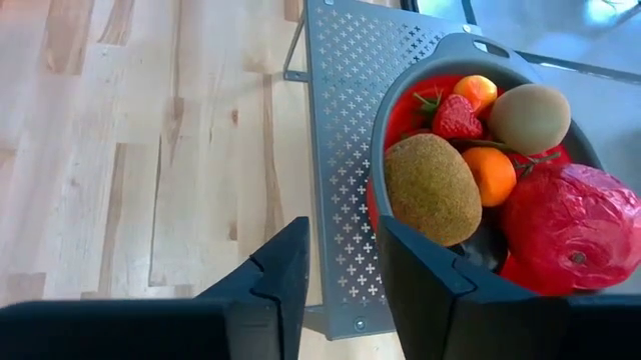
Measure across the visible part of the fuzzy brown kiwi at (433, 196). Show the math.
Real span: about 7.0 cm
Opposite edges: (415, 135), (449, 245)
Apparent span = sqrt((449 - 415)^2 + (245 - 135)^2) = 115 px
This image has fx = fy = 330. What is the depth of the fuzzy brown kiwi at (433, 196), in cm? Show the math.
Distance from the camera = focal length * real span / apparent span = 330 * 7.0 / 115 = 20.1 cm
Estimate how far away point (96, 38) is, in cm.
38.5
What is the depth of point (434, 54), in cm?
23.3
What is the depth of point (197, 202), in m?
0.36
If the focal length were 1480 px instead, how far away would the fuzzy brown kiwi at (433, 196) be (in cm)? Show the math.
Distance from the camera = focal length * real span / apparent span = 1480 * 7.0 / 115 = 90.1 cm
